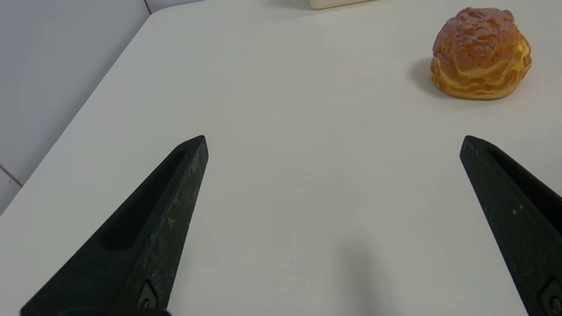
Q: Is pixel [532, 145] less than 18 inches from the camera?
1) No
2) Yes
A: 2
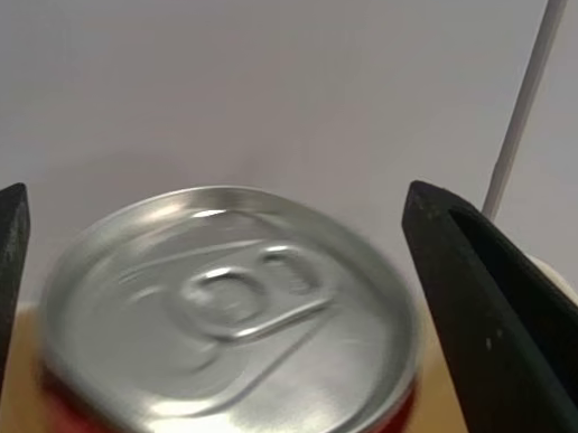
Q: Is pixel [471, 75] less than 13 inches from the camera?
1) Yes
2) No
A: 1
